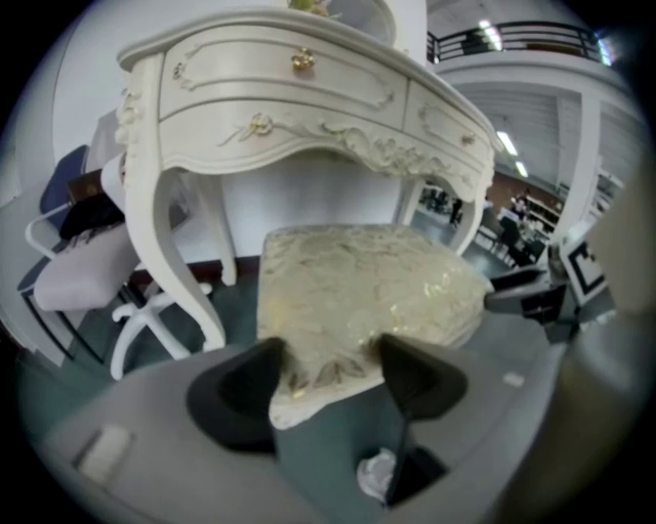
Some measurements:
Input: Given point (293, 223) and point (190, 297), return the one farther from the camera.
Output: point (293, 223)
Input: Please report the distance between the lens and point (315, 171). I need it in centimetres. Roughly is fine.
Output: 59 cm
Input: What's the depth to point (331, 222)? I need it in centimetres. Roughly is fine.
Output: 76 cm
Input: Not the pixel distance, the real one: how far is point (331, 222) from point (315, 171)? I need it in centimetres. Roughly is fine.
Output: 26 cm
Input: Compute the depth of point (451, 244) in camera coordinates. I need it in centimetres. Roughly is fine.
Output: 55 cm
Input: How far does point (280, 212) lie from the point of view of this shot? I need it in centimetres. Roughly is fine.
Output: 65 cm
Input: Estimate the camera's range to point (258, 216). I need it in centimetres. Roughly is fine.
Output: 63 cm
